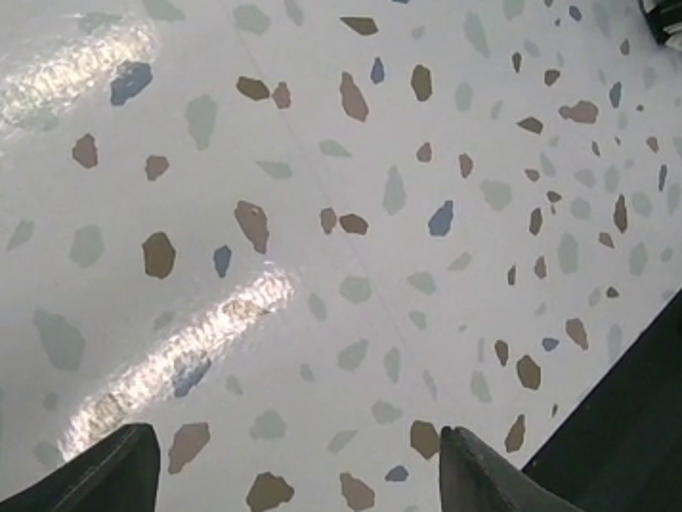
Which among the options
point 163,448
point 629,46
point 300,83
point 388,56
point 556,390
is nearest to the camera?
point 163,448

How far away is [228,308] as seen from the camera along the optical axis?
0.898ft

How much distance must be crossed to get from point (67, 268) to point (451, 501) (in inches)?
6.40

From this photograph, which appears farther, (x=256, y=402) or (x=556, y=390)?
(x=556, y=390)

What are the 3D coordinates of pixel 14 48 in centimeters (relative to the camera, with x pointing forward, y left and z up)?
(24.1, 10.4, 6.6)

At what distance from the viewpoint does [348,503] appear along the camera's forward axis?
0.29 meters

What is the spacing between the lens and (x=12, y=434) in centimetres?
22.9

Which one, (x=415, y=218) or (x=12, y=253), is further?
(x=415, y=218)

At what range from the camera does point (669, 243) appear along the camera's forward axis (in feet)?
1.41

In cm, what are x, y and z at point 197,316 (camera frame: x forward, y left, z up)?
(26.7, 5.2, -2.2)

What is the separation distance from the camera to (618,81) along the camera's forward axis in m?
0.41

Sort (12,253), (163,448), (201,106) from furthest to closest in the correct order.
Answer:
(201,106), (163,448), (12,253)

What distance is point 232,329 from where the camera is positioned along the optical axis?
274 mm

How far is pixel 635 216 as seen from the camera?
16.30 inches

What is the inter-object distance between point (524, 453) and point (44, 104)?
0.846 feet

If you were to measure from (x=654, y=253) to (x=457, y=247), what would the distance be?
14.9 cm

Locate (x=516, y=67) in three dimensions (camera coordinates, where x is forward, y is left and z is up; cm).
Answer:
(37.1, -8.6, 9.1)

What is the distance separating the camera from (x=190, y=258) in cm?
26.7

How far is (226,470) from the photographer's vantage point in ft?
0.88

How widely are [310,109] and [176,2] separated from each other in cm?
6.4

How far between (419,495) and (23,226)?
0.631ft

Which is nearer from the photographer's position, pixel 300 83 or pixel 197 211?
pixel 197 211

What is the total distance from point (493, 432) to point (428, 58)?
17.3cm
